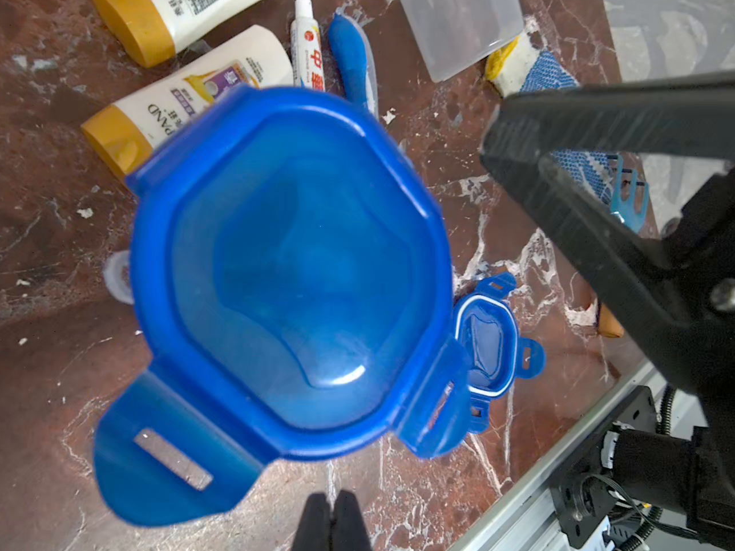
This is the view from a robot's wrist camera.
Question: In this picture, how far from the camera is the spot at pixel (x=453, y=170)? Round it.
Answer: Approximately 14 inches

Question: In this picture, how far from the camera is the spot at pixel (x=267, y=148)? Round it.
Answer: Approximately 4 inches

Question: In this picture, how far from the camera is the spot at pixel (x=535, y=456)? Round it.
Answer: Approximately 14 inches

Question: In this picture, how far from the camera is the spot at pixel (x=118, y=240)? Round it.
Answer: Approximately 8 inches

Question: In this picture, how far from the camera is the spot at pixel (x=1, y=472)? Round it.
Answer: Approximately 6 inches

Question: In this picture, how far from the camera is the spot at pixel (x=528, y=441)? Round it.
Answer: Approximately 14 inches

